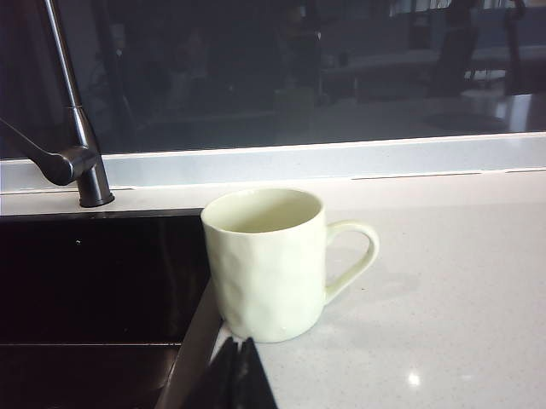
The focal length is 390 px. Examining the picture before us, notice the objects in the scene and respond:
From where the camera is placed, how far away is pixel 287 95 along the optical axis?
0.593m

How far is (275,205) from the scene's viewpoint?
32.8 centimetres

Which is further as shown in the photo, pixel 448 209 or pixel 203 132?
pixel 203 132

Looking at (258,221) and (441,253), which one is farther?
(441,253)

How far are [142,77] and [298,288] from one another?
46.3 cm

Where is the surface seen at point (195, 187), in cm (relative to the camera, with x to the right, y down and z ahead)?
(-13.2, -2.6, 62.4)

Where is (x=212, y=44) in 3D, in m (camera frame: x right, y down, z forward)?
(-0.097, -0.233, 0.572)

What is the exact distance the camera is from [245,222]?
1.056ft

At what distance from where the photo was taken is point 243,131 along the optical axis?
61.6cm

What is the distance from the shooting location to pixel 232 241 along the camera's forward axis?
0.871 feet

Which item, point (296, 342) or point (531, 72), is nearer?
point (296, 342)

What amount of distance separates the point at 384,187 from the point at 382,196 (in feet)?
0.118

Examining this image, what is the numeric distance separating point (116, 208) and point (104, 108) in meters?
0.169

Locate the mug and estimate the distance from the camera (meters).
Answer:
(269, 263), 0.263 meters

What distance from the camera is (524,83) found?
1.871 feet

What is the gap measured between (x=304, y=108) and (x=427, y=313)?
1.265ft

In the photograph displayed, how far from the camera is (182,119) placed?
0.614 metres

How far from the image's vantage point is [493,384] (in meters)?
0.234
